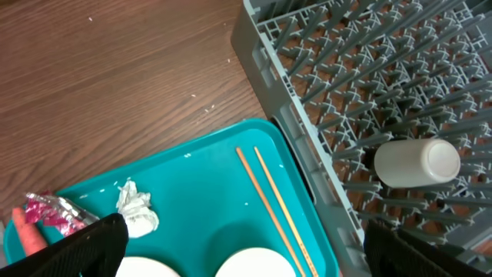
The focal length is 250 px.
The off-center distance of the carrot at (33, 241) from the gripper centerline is 10.8 in to the left.
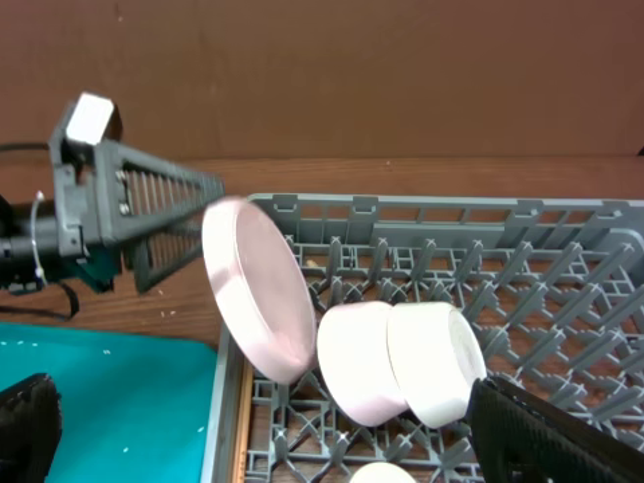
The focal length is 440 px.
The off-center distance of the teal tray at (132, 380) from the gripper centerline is 6.0 in to the left.
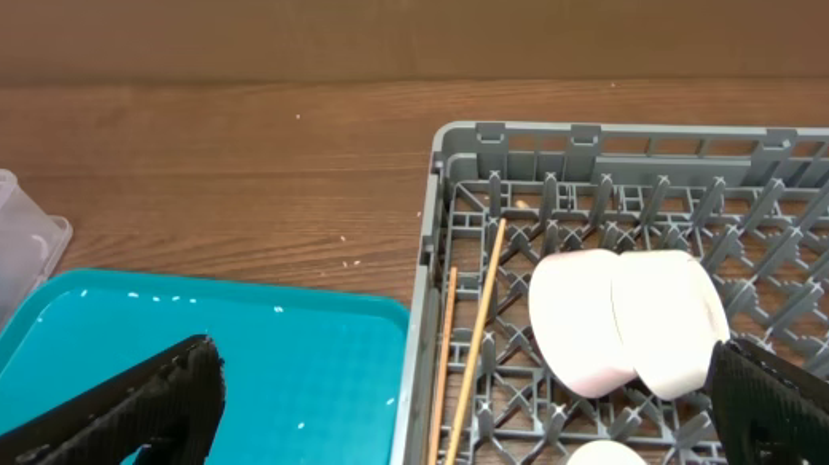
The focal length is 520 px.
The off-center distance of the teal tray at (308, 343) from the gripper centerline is 6.0 in to the left.
